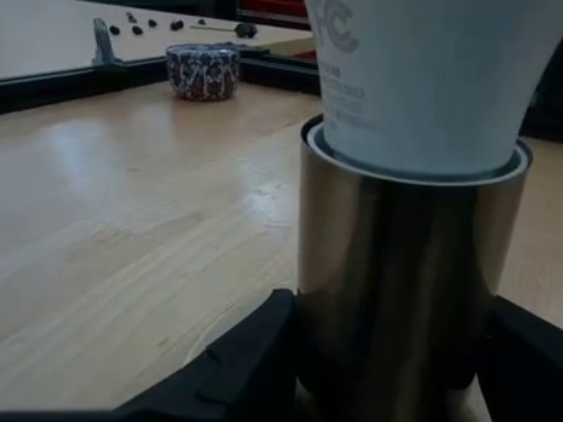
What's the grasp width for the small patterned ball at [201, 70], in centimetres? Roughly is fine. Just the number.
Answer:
6
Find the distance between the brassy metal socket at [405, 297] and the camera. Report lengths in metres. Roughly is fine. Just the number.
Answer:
0.08
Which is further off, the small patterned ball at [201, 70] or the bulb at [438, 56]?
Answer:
small patterned ball
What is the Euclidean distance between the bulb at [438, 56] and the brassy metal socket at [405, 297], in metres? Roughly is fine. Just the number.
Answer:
0.04
